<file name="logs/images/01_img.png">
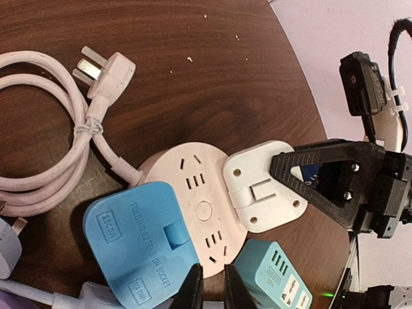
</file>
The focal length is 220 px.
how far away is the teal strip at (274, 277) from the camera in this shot 7.6 inches or so.
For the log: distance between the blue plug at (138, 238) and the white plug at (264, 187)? 3.8 inches or so.
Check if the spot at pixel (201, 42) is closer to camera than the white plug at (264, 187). No
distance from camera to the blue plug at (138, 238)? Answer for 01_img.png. The depth is 4.0 inches.
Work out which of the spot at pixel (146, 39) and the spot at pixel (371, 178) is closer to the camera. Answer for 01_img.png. Pretty sure it's the spot at pixel (371, 178).
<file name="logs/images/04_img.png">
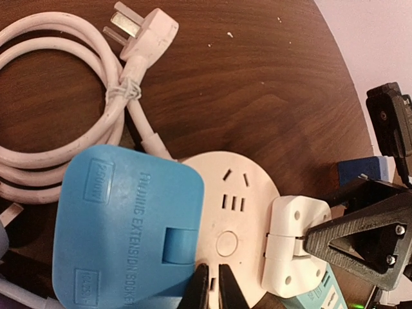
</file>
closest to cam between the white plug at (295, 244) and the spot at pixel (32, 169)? the spot at pixel (32, 169)
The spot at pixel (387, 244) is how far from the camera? Approximately 4.0 inches.
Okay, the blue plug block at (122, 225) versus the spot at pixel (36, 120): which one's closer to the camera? The blue plug block at (122, 225) sits closer.
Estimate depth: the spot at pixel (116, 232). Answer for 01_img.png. I'd estimate 3.8 inches.
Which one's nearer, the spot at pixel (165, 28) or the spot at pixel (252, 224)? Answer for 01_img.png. Pretty sure it's the spot at pixel (252, 224).
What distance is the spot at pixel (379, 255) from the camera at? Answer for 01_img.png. Somewhere near 19.9 inches.
